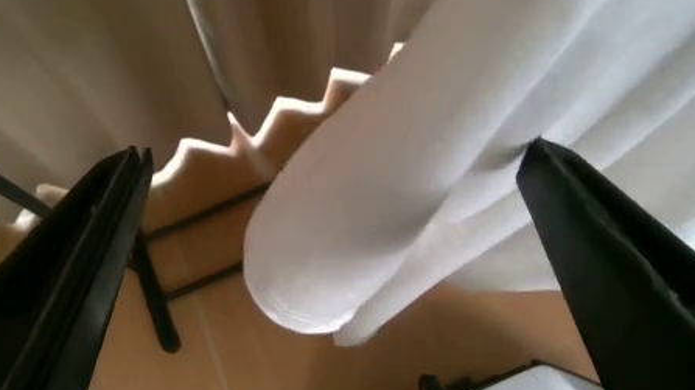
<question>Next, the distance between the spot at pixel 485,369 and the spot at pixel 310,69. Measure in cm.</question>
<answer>About 80.3 cm, straight-line.</answer>
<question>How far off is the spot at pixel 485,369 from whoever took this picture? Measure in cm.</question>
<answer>About 118.1 cm.</answer>
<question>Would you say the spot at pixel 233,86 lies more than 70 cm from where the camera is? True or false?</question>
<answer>True</answer>
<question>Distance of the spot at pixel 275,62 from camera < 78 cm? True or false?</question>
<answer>False</answer>
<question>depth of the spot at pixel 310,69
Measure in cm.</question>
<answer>About 122.0 cm from the camera.</answer>
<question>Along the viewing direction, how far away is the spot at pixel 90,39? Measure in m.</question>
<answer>I'd estimate 0.827 m.</answer>
